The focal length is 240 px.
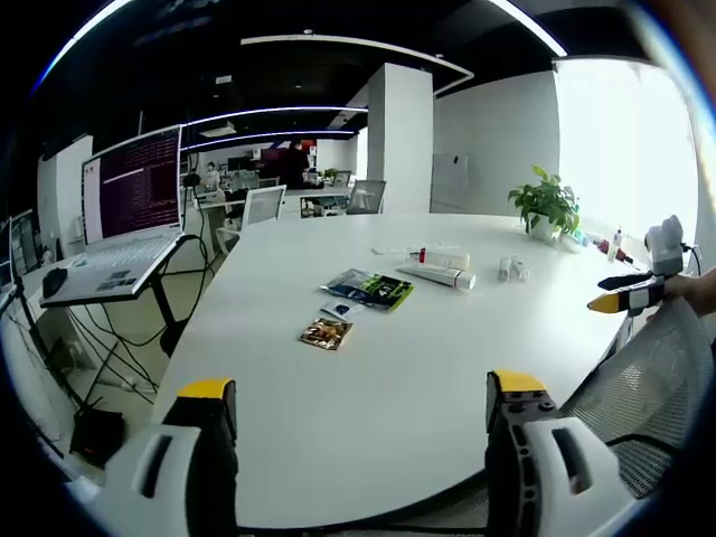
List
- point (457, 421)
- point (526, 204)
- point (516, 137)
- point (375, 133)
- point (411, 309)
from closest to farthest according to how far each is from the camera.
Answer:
1. point (457, 421)
2. point (411, 309)
3. point (526, 204)
4. point (516, 137)
5. point (375, 133)

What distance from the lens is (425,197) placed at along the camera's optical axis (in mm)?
3122

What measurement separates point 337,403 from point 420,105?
345.7 centimetres

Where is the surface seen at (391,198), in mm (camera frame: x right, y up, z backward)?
(373, 919, -2989)

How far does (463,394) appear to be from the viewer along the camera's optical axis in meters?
0.232

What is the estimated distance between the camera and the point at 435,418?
0.676ft

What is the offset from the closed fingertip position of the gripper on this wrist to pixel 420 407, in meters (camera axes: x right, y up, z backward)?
(0.066, -0.103, -0.098)

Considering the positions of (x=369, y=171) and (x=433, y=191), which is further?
(x=433, y=191)

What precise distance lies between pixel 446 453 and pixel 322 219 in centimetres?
106.3

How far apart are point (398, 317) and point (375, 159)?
121.03 inches

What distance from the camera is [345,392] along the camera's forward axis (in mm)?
246

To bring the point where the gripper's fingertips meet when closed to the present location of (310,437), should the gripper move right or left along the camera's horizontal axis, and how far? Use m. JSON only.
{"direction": "left", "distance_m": 0.049}

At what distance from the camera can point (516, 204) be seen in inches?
40.02

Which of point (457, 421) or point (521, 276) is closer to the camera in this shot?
point (457, 421)

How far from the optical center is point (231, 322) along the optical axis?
356mm

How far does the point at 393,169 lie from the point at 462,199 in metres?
1.234

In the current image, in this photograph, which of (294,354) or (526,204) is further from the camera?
(526,204)

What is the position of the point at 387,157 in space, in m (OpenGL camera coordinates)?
(0.320, 1.421, -2.767)

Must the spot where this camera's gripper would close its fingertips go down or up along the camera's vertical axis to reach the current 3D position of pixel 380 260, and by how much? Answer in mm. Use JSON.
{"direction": "up", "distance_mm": 73}

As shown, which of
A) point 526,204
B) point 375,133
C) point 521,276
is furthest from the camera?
point 375,133

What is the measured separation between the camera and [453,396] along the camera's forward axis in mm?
231

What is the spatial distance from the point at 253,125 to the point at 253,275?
5.838m

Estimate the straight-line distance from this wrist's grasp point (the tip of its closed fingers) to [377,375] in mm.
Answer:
168

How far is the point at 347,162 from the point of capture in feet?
18.353

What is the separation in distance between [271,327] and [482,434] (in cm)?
33.4

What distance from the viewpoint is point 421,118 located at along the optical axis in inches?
105.25

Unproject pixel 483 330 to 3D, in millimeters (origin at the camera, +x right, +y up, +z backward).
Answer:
(199, -101, -342)
